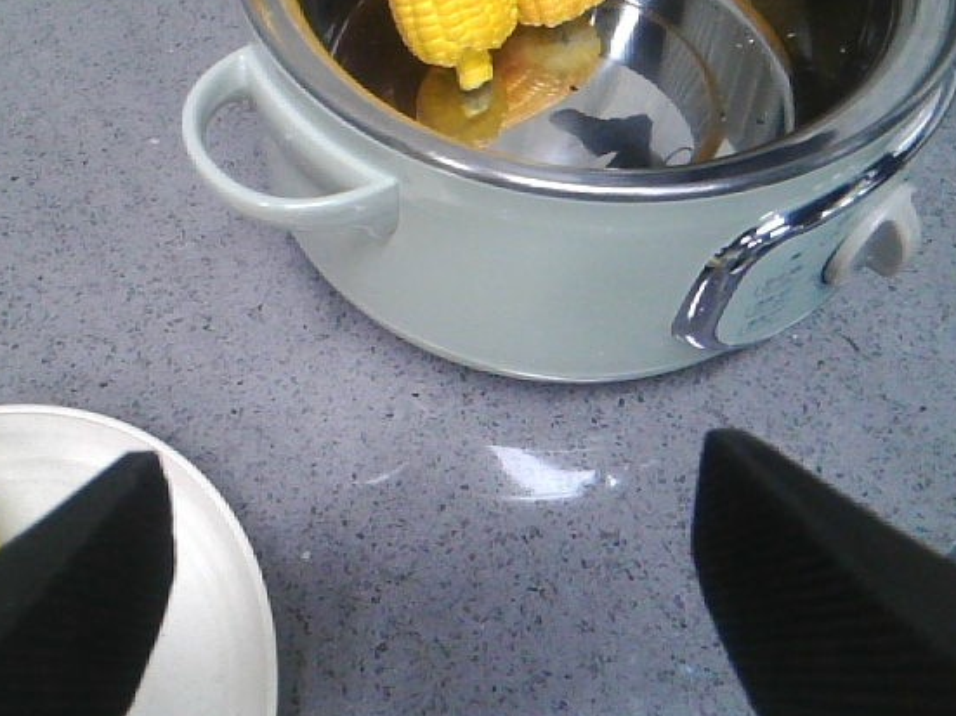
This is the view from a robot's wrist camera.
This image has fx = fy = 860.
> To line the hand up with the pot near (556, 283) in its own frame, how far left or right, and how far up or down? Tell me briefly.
The gripper should go 0.038 m right and 0.023 m down.
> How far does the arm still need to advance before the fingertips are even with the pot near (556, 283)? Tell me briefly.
Roughly 0.137 m ahead of the tips.
